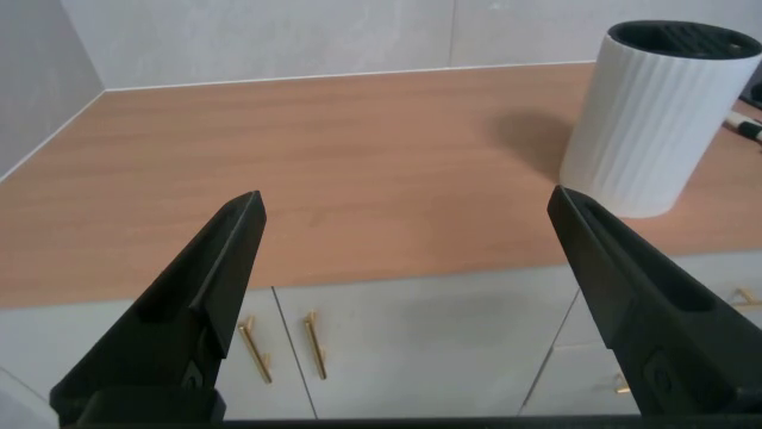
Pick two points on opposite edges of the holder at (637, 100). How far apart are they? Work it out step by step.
Physical span ≈ 14.1 cm
Edge pixels: (591, 75), (711, 140)
Apparent span = √((711 - 591)² + (140 - 75)²) = 136 px
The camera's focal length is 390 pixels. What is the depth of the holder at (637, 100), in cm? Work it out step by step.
Depth = focal length × physical span / apparent span = 390 × 14.1 / 136 = 40.4 cm
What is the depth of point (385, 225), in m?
0.478
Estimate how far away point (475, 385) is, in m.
0.680
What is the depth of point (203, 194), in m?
0.537
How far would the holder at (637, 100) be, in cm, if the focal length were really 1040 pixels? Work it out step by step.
Depth = focal length × physical span / apparent span = 1040 × 14.1 / 136 = 107.8 cm
